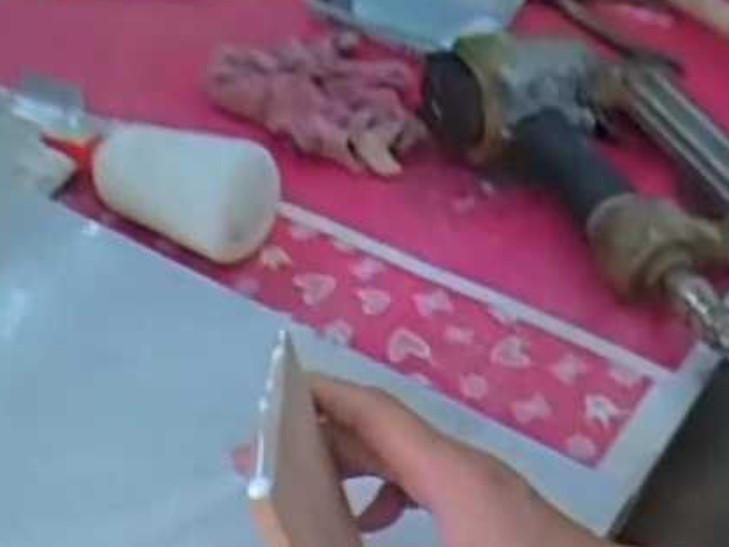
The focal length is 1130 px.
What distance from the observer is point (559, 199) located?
0.649m

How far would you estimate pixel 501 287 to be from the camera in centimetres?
60.5

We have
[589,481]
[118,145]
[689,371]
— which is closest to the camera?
[589,481]

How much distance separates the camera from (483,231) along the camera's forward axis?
644 mm

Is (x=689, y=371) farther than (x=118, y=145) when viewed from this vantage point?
No

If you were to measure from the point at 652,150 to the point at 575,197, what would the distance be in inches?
2.31

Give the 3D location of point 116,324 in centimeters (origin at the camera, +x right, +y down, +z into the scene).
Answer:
(-12.5, 2.6, 56.5)

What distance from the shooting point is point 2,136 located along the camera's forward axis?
0.688 metres

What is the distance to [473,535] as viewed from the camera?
1.204 ft

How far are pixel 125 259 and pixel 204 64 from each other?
0.576 ft

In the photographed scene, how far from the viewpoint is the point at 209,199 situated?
0.653 meters

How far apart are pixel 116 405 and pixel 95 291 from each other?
7.7cm

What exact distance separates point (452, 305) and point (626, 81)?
20.2 centimetres

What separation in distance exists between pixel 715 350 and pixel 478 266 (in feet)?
0.431

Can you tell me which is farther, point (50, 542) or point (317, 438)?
point (50, 542)

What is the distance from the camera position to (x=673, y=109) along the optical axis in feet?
2.299

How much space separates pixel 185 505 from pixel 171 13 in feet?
1.485

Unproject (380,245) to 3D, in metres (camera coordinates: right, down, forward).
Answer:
(0.009, -0.015, 0.641)

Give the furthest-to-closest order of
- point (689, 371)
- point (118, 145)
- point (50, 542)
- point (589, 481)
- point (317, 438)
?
point (118, 145)
point (689, 371)
point (589, 481)
point (50, 542)
point (317, 438)

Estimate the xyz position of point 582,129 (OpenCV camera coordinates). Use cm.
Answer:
(12.4, -8.1, 66.2)

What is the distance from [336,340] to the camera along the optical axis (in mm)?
588

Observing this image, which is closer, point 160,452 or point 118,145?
point 160,452

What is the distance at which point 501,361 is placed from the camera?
57.7 centimetres
